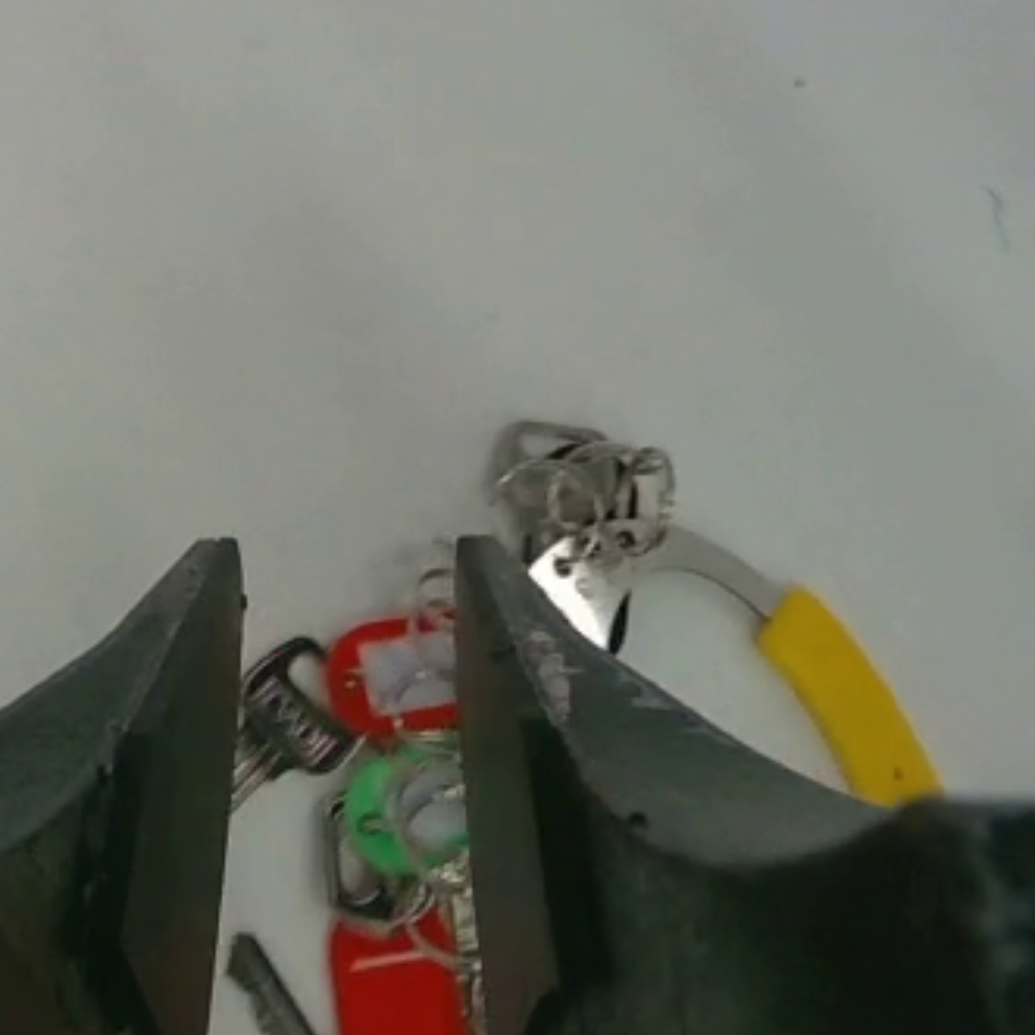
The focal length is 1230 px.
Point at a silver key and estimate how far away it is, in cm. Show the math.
Location: (286, 727)
Opposite edges: (254, 668), (293, 766)
Span in pixels = √((293 - 254)² + (766 - 668)²) = 105 px
Real span ≈ 2.0 cm
Depth = focal length × real span / span in pixels = 1230 × 2.0 / 105 = 23.4 cm
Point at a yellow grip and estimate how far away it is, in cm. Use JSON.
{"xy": [861, 720], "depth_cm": 24.5}
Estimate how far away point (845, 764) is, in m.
0.24
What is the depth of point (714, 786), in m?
0.07
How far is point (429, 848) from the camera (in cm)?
22.1
